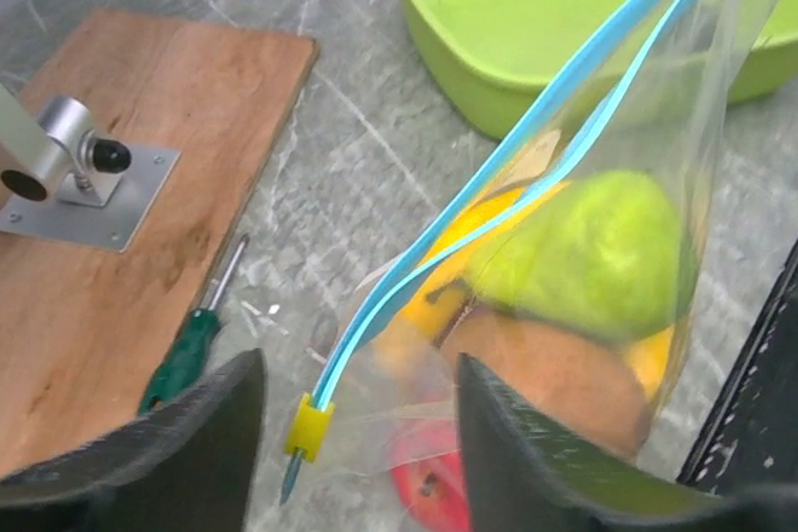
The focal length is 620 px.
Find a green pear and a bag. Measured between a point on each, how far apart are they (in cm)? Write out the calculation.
Green pear: pixel (590, 268), depth ≈ 23.2 cm
Bag: pixel (540, 283), depth ≈ 24.9 cm
Difference in the image plane ≈ 1.5 cm
Depth difference = 24.9 - 23.2 = 1.7 cm
Straight-line distance = sqrt(difference in the image plane^2 + depth difference^2) = sqrt(1.5^2 + 1.7^2) = 2.3 cm
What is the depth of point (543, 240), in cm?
24.4
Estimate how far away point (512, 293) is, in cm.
25.9
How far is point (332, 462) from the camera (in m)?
0.33
